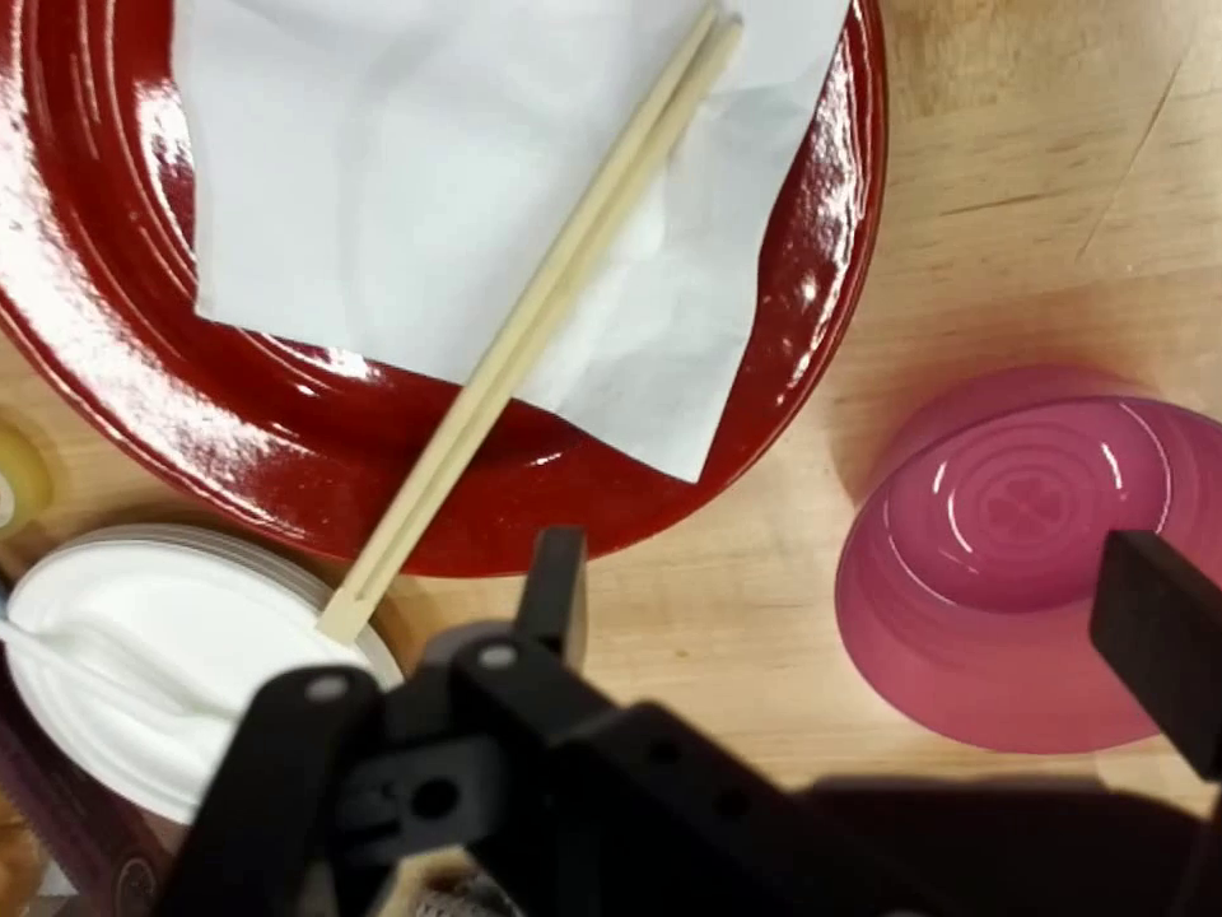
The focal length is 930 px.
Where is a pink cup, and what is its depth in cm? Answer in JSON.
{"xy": [1041, 460], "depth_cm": 27.8}
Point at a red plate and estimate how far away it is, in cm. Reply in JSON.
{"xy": [283, 428], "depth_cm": 29.4}
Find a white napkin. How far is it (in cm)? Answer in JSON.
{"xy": [407, 122], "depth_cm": 24.7}
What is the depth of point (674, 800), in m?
0.08
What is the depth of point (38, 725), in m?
0.37
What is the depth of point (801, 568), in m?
0.31
